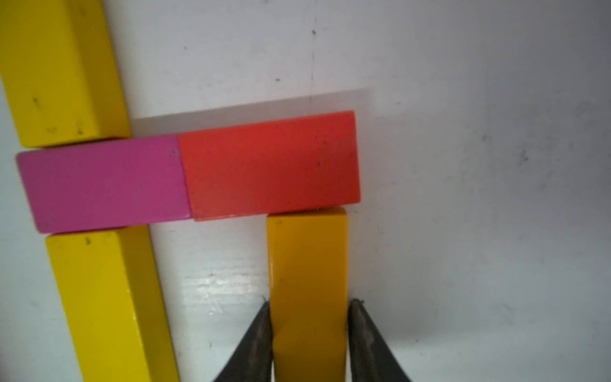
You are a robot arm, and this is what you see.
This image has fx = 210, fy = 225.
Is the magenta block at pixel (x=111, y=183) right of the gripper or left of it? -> left
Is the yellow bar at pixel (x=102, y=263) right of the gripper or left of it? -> left
